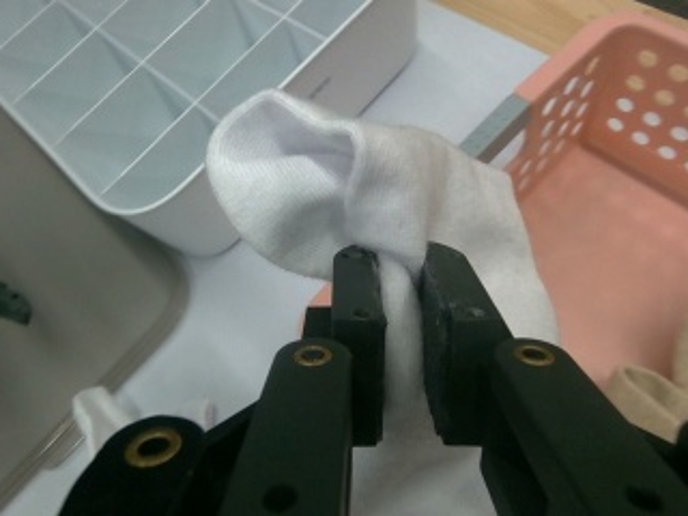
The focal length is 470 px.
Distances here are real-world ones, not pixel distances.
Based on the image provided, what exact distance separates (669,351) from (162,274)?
29.6 cm

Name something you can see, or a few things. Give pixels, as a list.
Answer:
- white sock [334, 183]

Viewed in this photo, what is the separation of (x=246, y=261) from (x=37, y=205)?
0.19 m

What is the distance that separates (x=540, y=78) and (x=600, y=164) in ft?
0.30

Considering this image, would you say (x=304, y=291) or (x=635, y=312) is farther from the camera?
(x=304, y=291)

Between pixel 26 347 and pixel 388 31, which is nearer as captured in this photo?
pixel 388 31

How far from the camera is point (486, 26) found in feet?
1.07

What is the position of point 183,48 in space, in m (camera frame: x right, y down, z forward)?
(-0.111, -0.146, 0.327)

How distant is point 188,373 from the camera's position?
284 millimetres

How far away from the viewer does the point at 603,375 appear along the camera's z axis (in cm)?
22.7

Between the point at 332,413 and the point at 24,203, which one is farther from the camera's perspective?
the point at 24,203

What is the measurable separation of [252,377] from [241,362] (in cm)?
1.2

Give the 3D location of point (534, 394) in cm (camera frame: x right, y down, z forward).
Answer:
(2.5, 1.8, 6.0)

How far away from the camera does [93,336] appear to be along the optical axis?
1.010 ft

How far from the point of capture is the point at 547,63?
20.6cm

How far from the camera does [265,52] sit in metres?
0.30

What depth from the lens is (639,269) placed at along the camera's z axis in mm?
241

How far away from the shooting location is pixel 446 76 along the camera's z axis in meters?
0.32
